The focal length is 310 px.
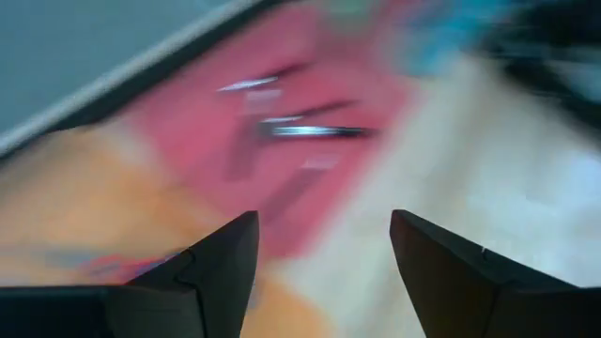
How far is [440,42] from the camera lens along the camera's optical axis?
19.20 inches

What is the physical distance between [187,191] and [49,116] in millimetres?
150

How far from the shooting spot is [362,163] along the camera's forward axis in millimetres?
366

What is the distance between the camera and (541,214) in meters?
0.411

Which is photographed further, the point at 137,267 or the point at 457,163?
the point at 457,163

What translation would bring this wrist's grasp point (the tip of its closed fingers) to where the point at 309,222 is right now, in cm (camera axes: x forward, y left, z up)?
(20.6, 0.3, -3.3)

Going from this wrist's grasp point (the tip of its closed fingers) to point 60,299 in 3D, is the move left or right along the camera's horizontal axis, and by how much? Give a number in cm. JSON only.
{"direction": "left", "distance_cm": 3.8}

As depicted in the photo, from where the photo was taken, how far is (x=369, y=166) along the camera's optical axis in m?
0.369

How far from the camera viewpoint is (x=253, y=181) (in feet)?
1.039

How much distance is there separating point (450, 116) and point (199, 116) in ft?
1.144

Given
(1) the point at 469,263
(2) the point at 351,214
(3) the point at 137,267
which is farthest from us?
(2) the point at 351,214

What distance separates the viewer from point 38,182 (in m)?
0.258

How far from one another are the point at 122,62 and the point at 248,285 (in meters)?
0.341

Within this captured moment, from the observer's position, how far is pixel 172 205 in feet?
0.931

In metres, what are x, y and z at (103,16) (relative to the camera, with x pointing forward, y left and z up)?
(0.358, 0.236, 0.186)

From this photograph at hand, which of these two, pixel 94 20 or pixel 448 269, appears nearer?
pixel 448 269

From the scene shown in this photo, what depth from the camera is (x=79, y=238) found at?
0.824 ft

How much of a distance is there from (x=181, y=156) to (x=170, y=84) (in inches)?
3.53

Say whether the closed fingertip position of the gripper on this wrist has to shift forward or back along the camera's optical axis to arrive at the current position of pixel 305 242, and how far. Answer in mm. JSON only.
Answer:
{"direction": "forward", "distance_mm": 196}

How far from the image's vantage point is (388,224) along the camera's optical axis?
34.2 cm

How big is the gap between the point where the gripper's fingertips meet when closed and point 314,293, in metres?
0.203

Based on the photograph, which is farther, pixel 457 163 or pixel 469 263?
pixel 457 163

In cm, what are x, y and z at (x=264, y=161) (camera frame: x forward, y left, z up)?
(33.1, 4.1, 1.2)

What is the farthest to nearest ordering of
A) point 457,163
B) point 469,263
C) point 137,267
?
point 457,163 > point 137,267 > point 469,263

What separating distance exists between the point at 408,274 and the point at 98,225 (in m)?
0.266

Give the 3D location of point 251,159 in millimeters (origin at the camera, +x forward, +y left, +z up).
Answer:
(327, 55, 14)

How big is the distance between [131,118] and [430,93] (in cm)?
39.9
